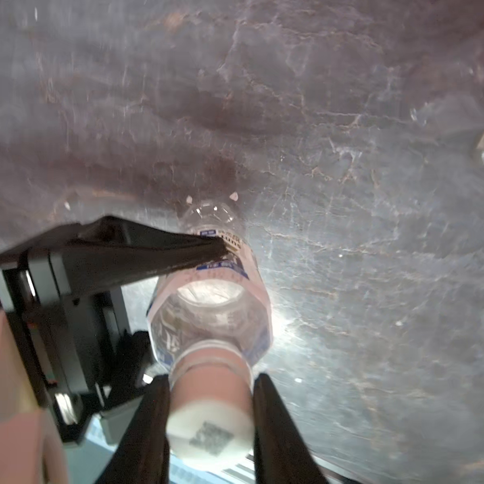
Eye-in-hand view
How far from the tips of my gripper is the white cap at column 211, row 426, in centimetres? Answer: 1.5 cm.
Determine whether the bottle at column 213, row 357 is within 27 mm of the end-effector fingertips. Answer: Yes.
